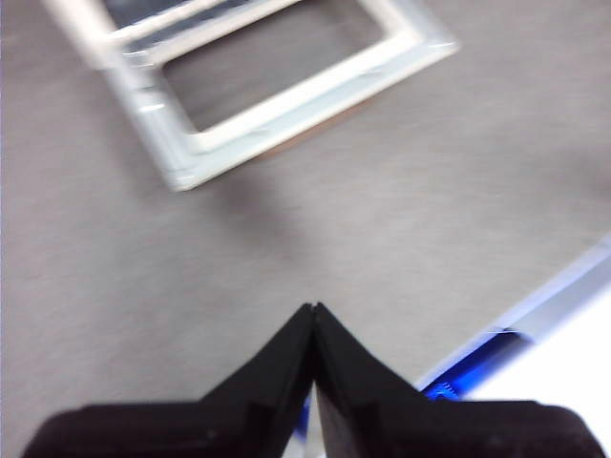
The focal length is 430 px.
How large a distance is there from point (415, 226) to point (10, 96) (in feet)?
1.384

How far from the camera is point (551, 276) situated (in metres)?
0.378

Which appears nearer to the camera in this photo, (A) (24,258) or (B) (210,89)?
(A) (24,258)

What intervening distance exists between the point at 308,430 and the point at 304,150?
0.247 meters

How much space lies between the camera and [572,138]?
422 millimetres

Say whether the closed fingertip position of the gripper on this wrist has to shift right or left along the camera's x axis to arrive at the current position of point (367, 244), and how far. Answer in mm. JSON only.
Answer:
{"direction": "right", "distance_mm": 48}

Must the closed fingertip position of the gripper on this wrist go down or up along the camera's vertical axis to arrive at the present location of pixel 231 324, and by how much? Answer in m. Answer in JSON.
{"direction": "down", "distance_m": 0.051}

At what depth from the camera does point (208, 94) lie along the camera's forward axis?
440 millimetres

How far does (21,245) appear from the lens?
38.9 cm

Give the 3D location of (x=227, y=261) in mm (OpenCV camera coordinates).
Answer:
(-75, 29, 384)

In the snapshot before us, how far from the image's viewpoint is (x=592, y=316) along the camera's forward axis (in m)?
0.368

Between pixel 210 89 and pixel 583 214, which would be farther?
pixel 210 89

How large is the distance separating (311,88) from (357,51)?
99 millimetres

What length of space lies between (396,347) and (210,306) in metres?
0.160

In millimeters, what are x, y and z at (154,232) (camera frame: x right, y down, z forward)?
(-143, 2, 393)

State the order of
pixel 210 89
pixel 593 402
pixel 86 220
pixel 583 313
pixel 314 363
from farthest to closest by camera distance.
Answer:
pixel 210 89
pixel 86 220
pixel 583 313
pixel 593 402
pixel 314 363

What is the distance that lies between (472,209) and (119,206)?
324 millimetres

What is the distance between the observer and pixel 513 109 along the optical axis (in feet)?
1.421

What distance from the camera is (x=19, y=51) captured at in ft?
1.496

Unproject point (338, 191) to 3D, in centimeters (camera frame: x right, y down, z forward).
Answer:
(2.4, -3.6, 40.6)

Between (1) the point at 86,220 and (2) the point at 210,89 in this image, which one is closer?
(1) the point at 86,220

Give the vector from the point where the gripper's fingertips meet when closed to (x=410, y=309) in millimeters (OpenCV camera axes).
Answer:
(83, 39, 246)

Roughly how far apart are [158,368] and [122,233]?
125mm

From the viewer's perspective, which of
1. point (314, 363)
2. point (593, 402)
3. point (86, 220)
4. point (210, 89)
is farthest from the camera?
point (210, 89)

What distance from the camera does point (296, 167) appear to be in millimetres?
414

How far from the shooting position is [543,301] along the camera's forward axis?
1.216ft

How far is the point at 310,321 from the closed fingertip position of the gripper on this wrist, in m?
0.009
